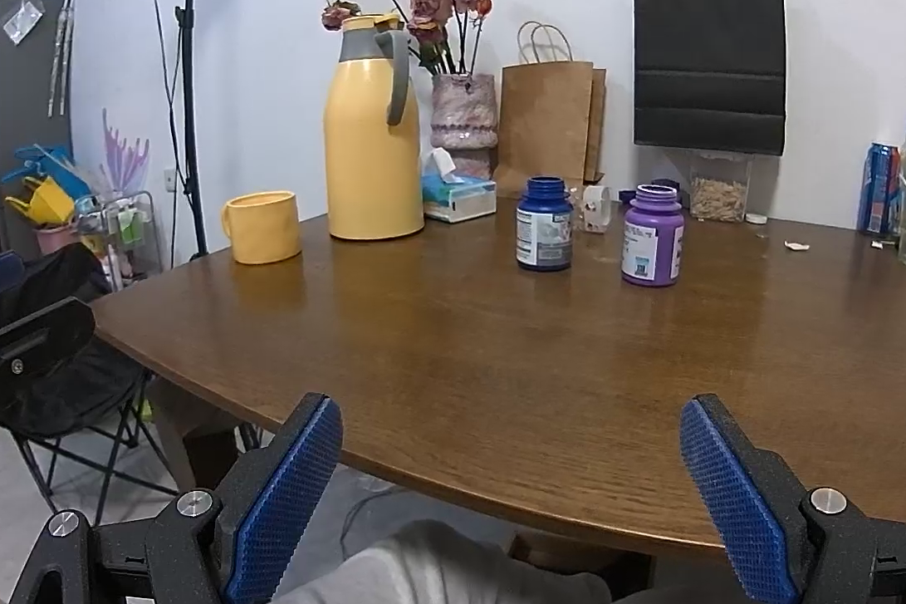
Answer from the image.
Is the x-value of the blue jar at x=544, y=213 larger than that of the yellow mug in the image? Yes
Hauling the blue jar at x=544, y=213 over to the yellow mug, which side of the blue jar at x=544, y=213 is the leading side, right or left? Left
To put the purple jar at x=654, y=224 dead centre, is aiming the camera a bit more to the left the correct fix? No
